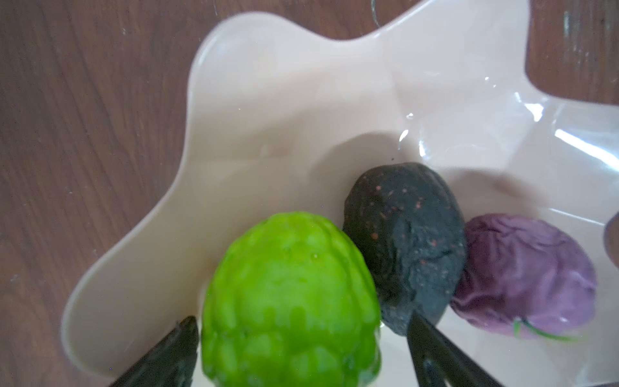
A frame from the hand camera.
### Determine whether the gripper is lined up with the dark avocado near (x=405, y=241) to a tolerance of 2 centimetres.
no

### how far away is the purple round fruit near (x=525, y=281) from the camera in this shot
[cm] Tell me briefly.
Close to 10.0 centimetres.

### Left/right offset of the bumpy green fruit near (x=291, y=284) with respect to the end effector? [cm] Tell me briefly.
That's 0.4 centimetres left.

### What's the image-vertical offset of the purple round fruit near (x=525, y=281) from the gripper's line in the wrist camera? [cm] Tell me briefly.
I'd say 1.1 centimetres up.

